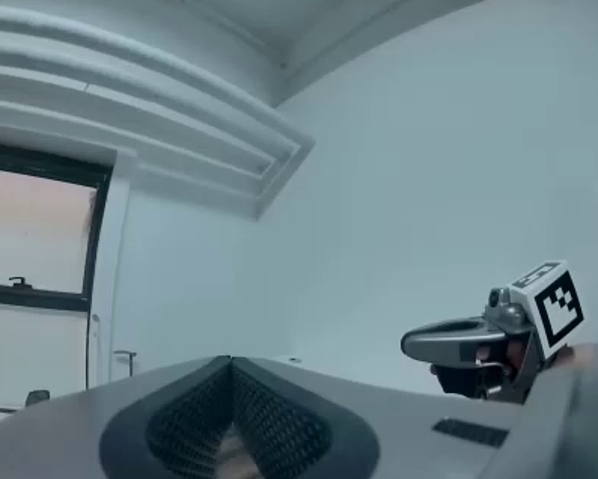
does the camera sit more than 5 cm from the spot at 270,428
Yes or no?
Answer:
yes
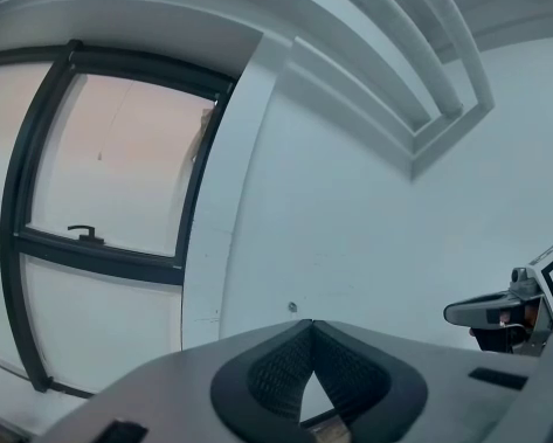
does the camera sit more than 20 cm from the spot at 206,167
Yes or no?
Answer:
yes
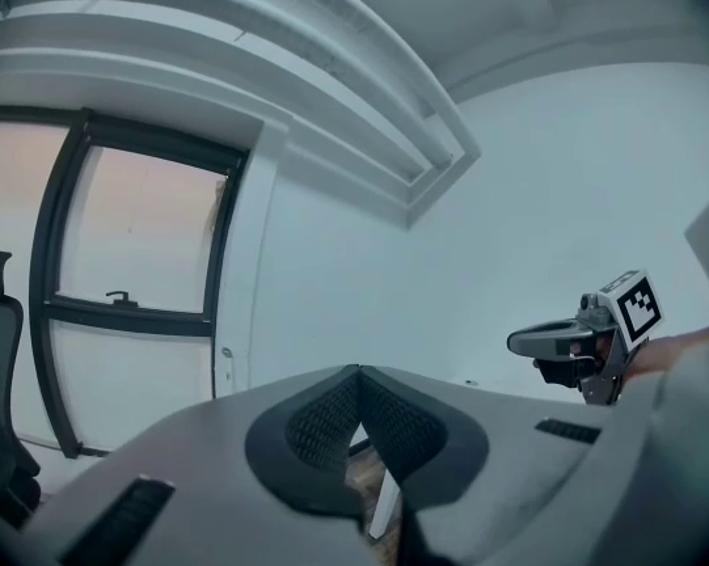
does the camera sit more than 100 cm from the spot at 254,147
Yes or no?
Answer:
no
